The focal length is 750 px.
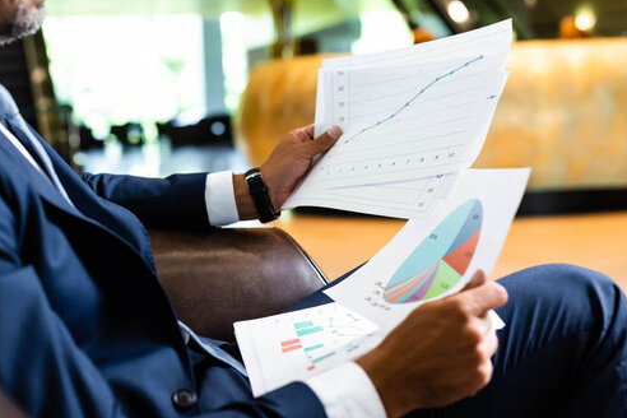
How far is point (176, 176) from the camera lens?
4.02 ft

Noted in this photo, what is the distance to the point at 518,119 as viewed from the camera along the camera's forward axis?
397 cm

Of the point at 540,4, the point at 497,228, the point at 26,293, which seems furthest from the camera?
the point at 540,4

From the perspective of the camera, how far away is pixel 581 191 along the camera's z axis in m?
4.51

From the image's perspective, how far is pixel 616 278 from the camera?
9.62ft

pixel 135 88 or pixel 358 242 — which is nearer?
pixel 358 242

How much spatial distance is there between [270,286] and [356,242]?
8.72 feet

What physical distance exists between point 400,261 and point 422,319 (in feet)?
0.61

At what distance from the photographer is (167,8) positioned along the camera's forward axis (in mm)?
9139

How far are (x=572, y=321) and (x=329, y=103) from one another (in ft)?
1.54

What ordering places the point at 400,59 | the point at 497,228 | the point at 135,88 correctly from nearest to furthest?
the point at 497,228
the point at 400,59
the point at 135,88

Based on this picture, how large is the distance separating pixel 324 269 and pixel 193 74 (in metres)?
6.47

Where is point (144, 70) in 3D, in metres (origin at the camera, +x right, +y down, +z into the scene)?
(-1.98, -1.62, 8.76)

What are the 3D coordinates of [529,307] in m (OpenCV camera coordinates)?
(0.23, 0.11, 0.81)

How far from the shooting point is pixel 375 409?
0.64 meters

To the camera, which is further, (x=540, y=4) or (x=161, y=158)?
(x=161, y=158)

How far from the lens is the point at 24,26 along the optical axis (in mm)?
793

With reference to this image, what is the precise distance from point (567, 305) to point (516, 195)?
0.19 meters

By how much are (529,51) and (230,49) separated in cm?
576

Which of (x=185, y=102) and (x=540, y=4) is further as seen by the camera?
(x=185, y=102)

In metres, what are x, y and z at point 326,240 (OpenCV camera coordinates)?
(0.07, 0.16, 3.91)

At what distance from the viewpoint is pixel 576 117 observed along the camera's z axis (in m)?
4.00

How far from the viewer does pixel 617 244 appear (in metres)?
3.61
